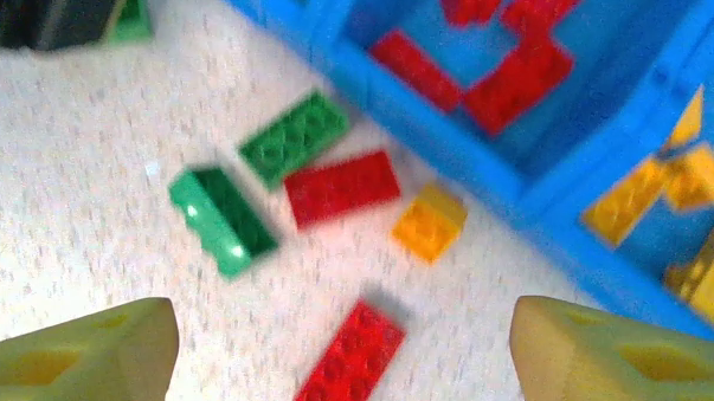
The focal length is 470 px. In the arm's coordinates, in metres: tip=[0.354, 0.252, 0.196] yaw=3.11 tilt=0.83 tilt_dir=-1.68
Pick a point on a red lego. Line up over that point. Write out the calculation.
Red lego: pixel (351, 362)
Going straight down, the gripper lands at: (318, 325)
Offset right in the picture: about 0.017 m
Offset up in the picture: about -0.018 m
Picture right, in the arm's axes = (cos(yaw), sin(yaw)) = (cos(3.11), sin(3.11)) = (-1.000, 0.032)
Picture up, in the arm's axes = (-sin(yaw), cos(yaw)) = (-0.032, -1.000)
Move = offset right * picture right + offset up * picture up = 0.017 * (-1.000, 0.032) + (-0.018) * (-0.032, -1.000) = (-0.016, 0.019) m
New position = tip + move = (0.354, 0.252) + (-0.016, 0.019) = (0.338, 0.271) m
Distance to move = sqrt((-0.016)^2 + 0.019^2) = 0.025 m
Lined up before the move (within 0.02 m)? 0.025 >= 0.02, so no
